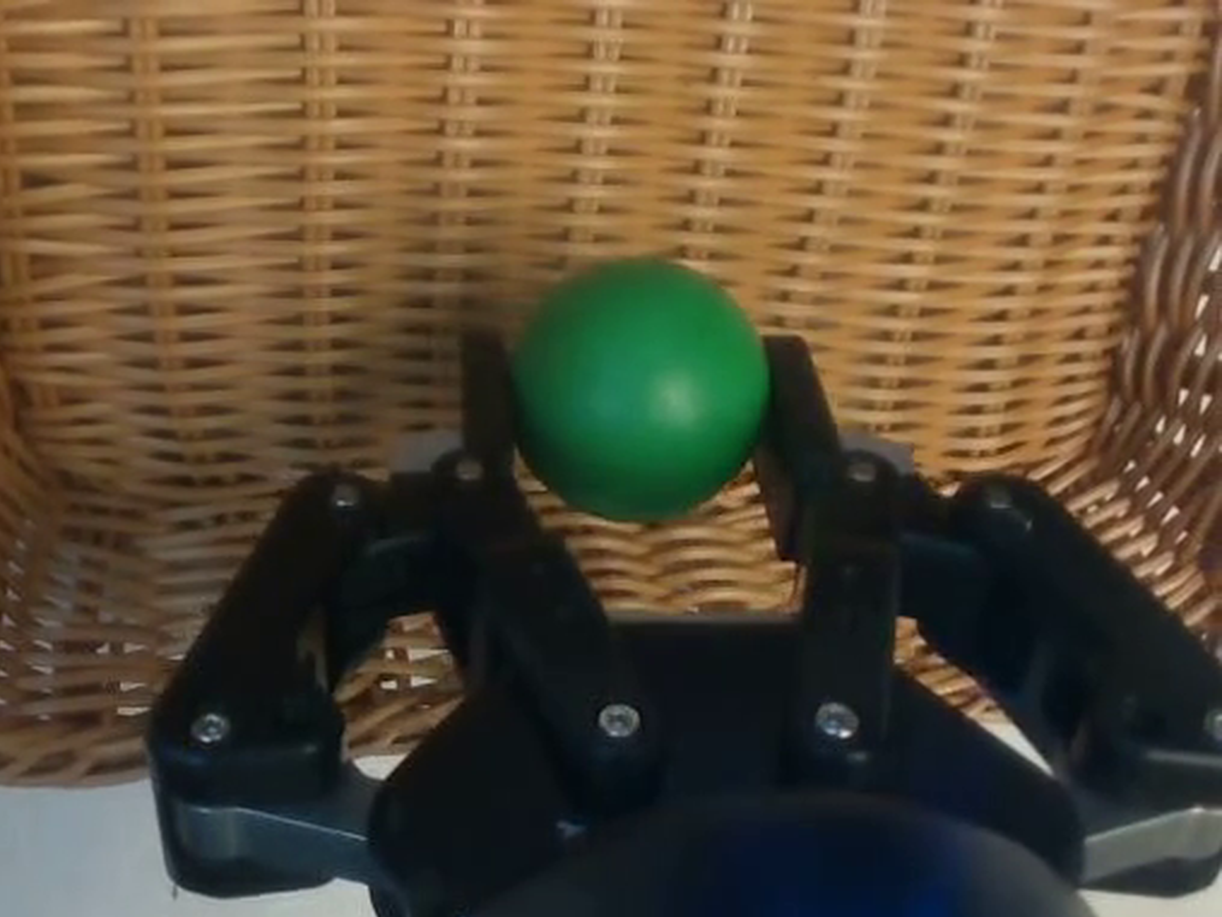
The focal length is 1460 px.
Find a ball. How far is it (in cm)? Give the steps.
Position in the image: (636, 362)
Opposite edges: (632, 261), (651, 520)
Size in the image = √((651 - 632)² + (520 - 261)²) = 260 px
Physical size ≈ 3.6 cm
Distance = focal length × physical size / size in the image = 1460 × 3.6 / 260 = 20.2 cm
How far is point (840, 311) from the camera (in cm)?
31.1
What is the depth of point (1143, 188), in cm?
31.5
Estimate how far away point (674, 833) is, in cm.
12.0
